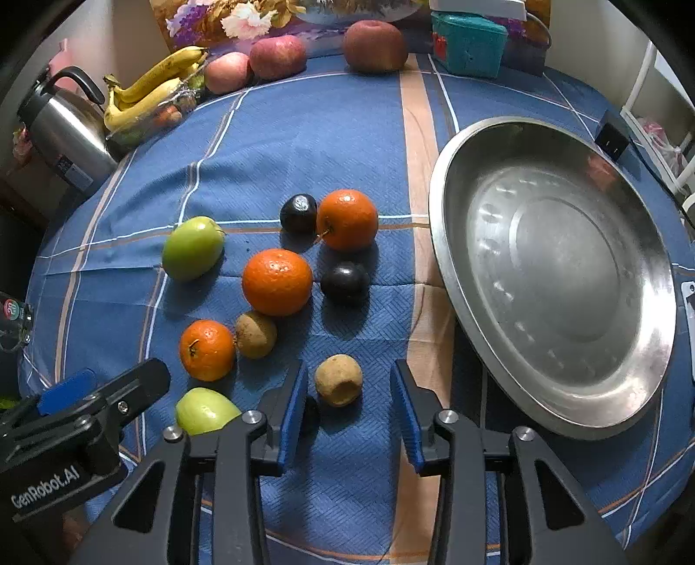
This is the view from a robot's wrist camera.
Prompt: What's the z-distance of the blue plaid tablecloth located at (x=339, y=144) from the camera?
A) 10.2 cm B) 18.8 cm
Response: B

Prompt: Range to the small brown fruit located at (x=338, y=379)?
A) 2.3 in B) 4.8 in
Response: B

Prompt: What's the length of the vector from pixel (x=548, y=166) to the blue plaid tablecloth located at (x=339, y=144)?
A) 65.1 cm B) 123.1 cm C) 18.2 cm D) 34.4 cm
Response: C

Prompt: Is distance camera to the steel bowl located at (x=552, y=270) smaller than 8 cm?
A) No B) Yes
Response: A

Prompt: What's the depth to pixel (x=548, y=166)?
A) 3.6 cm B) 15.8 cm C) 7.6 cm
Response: B

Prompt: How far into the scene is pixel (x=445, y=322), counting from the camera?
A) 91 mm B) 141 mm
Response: B

